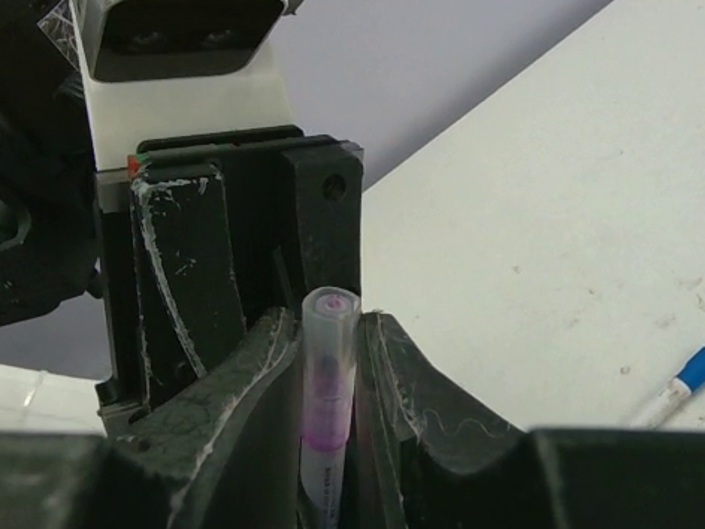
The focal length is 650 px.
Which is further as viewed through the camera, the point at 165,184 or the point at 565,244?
the point at 565,244

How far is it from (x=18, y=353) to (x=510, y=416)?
1.732 feet

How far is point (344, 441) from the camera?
160mm

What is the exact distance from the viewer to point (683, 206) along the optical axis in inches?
21.28

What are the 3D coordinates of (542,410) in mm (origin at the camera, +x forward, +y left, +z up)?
(488, -142, -108)

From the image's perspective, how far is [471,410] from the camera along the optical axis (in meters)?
0.089

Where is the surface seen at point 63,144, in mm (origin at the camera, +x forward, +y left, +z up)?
(228, 103, 43)

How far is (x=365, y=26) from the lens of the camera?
0.668 meters

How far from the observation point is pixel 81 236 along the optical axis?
0.888 feet

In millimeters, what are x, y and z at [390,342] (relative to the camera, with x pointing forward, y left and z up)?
(119, -7, -14)

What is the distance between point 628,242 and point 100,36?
0.495 m

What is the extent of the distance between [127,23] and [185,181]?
39 mm

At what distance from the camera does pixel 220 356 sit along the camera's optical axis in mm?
171

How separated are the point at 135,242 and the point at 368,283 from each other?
49.7 centimetres

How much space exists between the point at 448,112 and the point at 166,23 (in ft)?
2.159

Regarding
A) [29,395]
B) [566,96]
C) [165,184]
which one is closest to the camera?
[165,184]

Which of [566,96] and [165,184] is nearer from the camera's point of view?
[165,184]

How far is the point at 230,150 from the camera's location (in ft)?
0.573

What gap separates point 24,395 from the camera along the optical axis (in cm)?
42.2

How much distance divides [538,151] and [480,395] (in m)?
0.275

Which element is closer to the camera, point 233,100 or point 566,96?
point 233,100

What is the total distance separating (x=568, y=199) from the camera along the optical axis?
0.603m

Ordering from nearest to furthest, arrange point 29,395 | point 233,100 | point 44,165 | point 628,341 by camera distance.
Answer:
point 233,100, point 44,165, point 29,395, point 628,341
